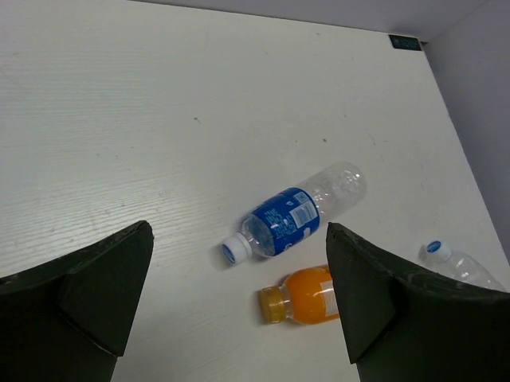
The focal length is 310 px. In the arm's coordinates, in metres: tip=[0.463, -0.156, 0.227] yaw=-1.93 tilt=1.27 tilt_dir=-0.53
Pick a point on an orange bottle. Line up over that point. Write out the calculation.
Orange bottle: pixel (305, 300)
Going straight down, the gripper lands at: (150, 269)
Error right in the image ≈ 0.157 m
Error up in the image ≈ -0.031 m
Image right, in the arm's axes = (cos(yaw), sin(yaw)) = (cos(-1.93), sin(-1.93)) = (-0.352, -0.936)
Image up, in the arm's axes = (-sin(yaw), cos(yaw)) = (0.936, -0.352)
Move = error right × image right + error up × image up = 0.157 × (-0.352, -0.936) + (-0.031) × (0.936, -0.352) = (-0.084, -0.136) m
Goal = tip + move = (0.463, -0.156) + (-0.084, -0.136) = (0.379, -0.292) m
Distance to move = √((-0.084)² + (-0.136)²) = 0.160 m
Lined up to begin with (within 0.02 m)? 0.160 ≥ 0.02, so no
